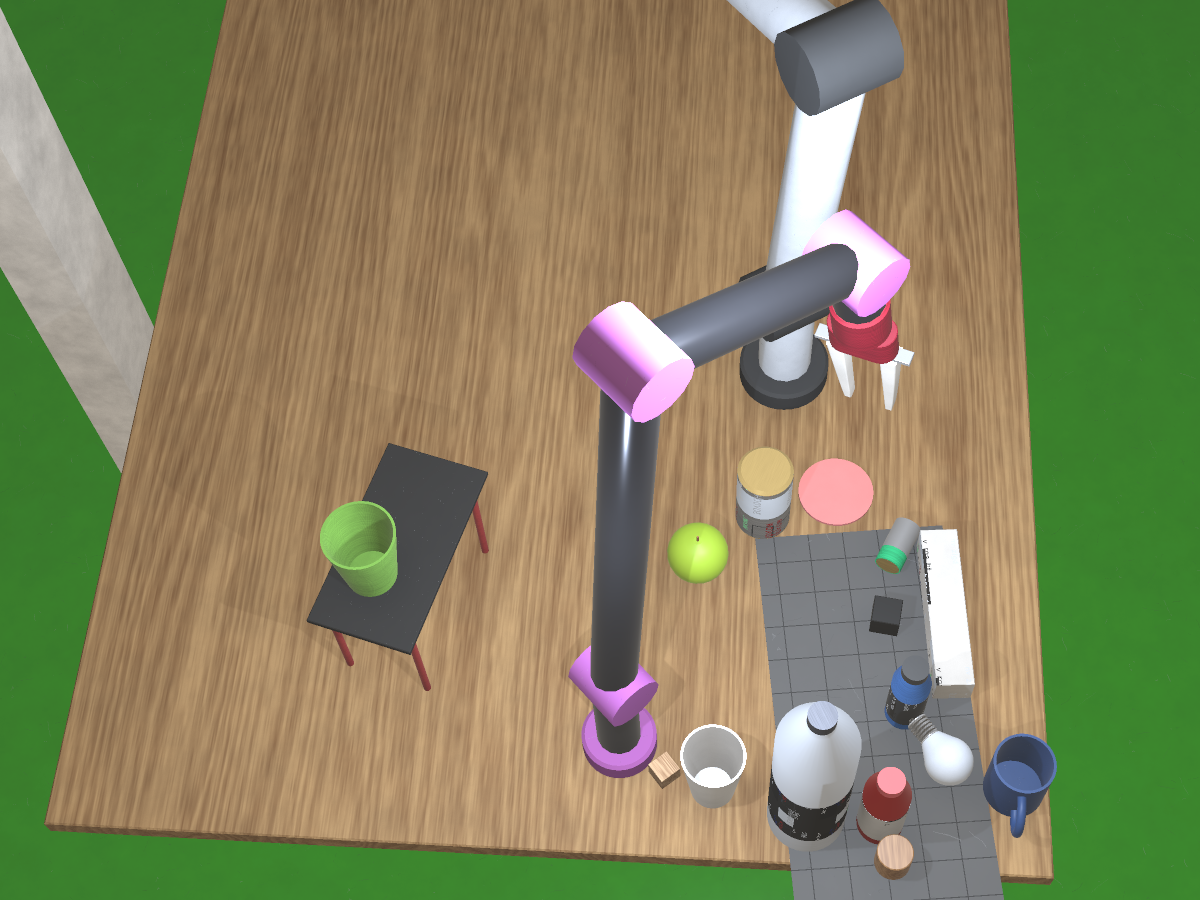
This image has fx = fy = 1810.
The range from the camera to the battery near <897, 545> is 216 cm.
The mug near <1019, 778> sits 204 cm from the camera.
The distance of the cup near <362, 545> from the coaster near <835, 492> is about 60 cm.
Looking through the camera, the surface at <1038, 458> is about 319 cm away.
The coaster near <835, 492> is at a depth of 223 cm.
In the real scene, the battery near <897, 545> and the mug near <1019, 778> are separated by 31 cm, point to point.
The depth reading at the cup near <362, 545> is 202 cm.
